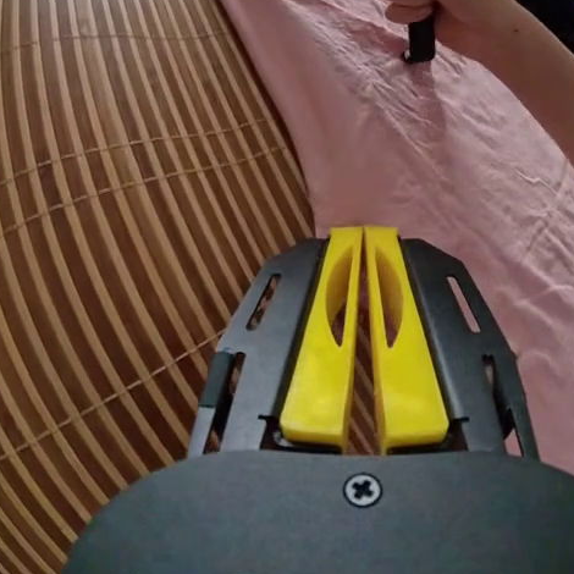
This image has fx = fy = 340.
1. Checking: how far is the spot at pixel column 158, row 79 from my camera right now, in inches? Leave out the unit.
7.5
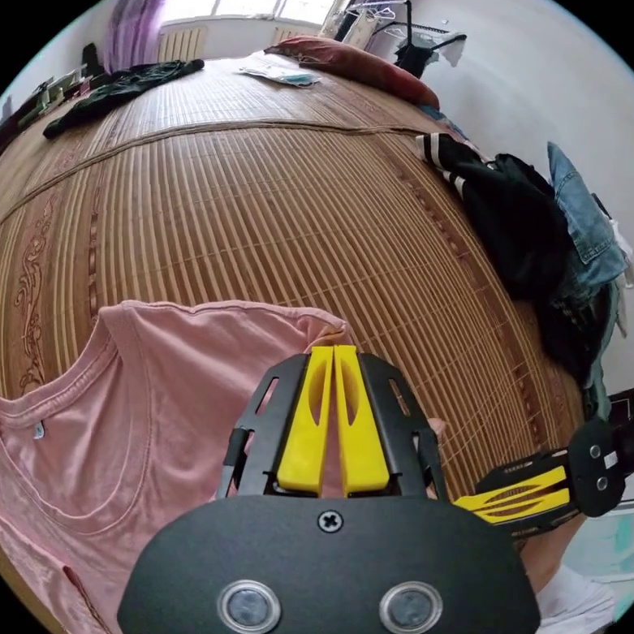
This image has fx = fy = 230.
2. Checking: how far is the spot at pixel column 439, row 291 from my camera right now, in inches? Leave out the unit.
12.0
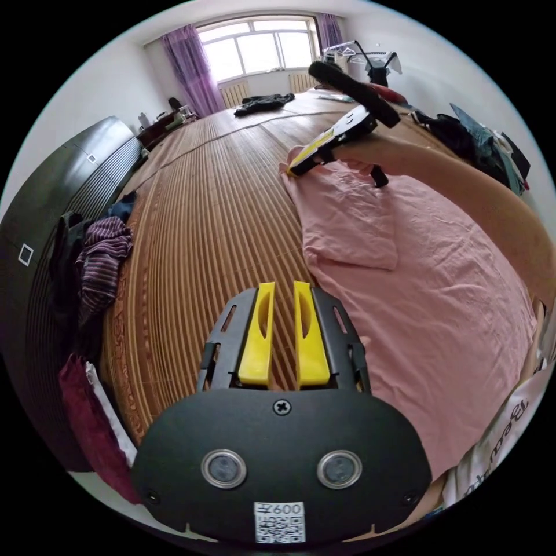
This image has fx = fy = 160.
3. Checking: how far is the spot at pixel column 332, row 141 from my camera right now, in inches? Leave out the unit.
7.9
